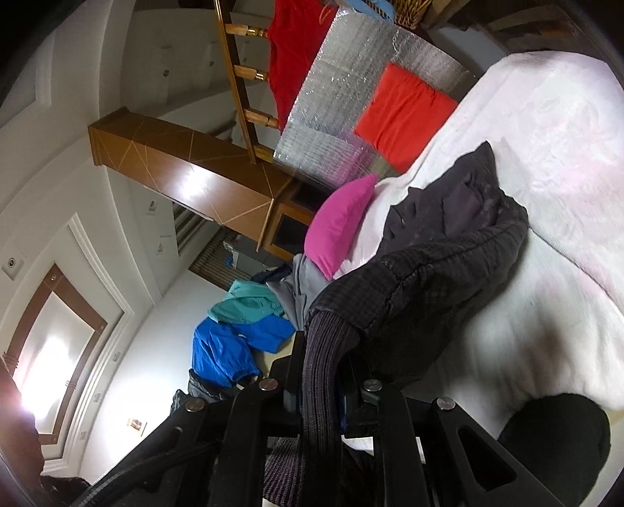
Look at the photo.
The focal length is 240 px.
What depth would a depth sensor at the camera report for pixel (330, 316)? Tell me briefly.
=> Pixel (330, 316) sits about 102 millimeters away.
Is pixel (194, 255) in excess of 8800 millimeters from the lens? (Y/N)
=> N
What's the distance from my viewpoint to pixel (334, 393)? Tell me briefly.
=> It's about 80 millimeters away.
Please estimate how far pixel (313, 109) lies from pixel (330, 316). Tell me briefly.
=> approx 1124 millimeters
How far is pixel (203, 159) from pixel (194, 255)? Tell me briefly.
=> I'd say 3590 millimeters.
